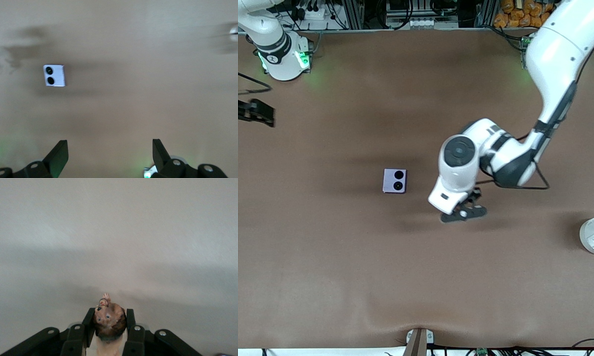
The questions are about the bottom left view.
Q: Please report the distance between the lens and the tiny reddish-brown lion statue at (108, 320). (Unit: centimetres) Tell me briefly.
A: The camera is 12.6 centimetres from the tiny reddish-brown lion statue at (108, 320).
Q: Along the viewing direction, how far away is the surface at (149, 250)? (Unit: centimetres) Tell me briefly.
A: Depth: 22.5 centimetres.
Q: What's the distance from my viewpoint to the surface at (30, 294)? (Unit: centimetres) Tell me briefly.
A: Maybe 24.8 centimetres.
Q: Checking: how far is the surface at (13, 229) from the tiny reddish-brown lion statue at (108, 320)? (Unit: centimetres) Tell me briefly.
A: ~23.0 centimetres
